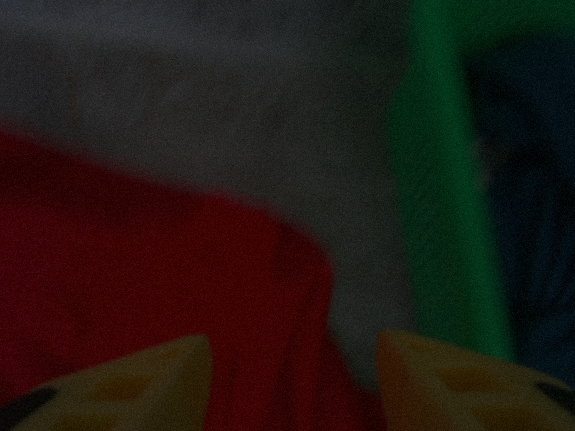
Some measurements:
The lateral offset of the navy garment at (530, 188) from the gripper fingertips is 11.9 centimetres to the right.
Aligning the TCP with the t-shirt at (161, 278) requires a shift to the left.
